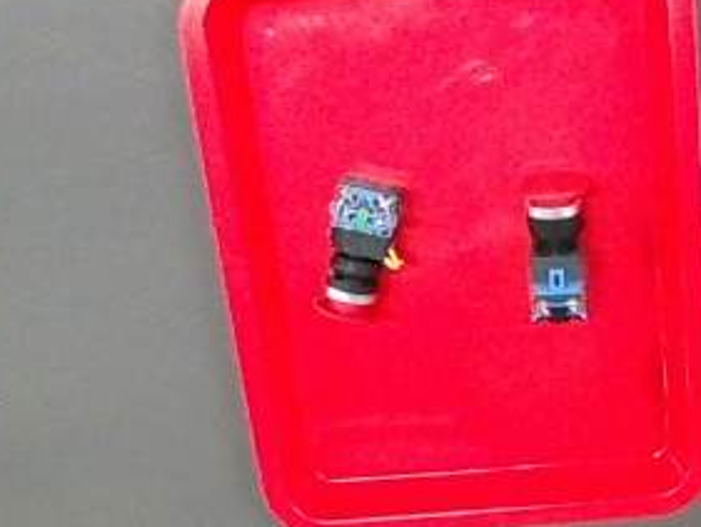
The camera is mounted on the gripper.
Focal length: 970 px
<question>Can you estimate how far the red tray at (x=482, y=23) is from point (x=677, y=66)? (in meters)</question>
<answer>0.107 m</answer>
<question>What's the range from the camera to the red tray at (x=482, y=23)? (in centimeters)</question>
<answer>51.8 cm</answer>
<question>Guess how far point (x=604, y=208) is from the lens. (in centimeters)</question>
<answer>53.2 cm</answer>
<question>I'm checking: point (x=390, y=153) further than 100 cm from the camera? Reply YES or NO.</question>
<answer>NO</answer>
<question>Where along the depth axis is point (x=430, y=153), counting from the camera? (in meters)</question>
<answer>0.543 m</answer>
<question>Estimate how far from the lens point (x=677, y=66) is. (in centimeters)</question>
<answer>48.3 cm</answer>
